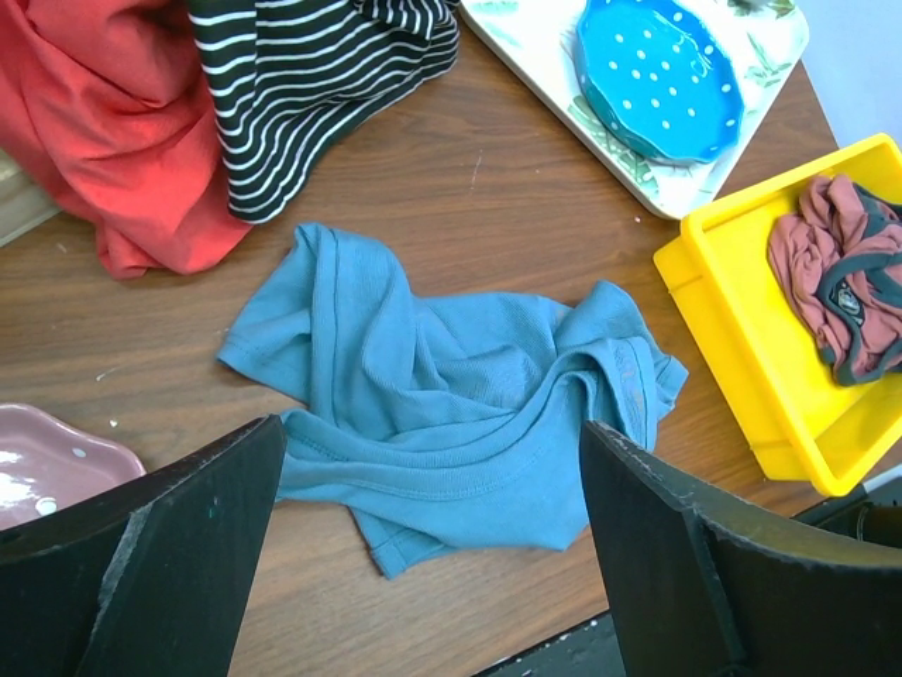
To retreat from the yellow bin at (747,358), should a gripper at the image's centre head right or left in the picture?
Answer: left
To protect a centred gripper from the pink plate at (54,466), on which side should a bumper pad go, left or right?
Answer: left
